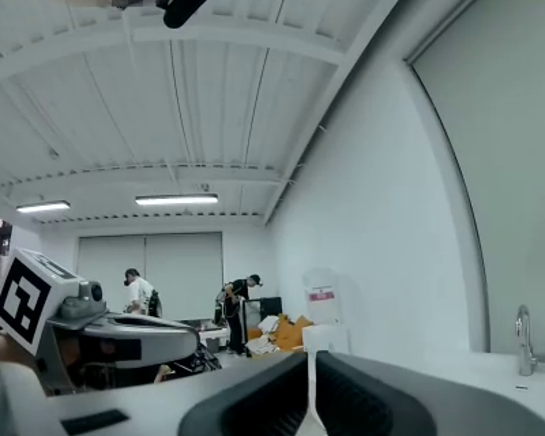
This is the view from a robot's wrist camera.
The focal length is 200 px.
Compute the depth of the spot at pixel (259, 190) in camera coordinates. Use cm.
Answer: 366.7
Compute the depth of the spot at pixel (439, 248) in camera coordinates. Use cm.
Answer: 73.1
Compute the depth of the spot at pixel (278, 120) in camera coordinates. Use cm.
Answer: 219.7
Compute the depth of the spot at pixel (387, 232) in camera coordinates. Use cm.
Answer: 109.4
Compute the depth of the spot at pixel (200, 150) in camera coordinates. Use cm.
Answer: 260.7
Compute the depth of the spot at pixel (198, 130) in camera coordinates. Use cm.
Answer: 227.0
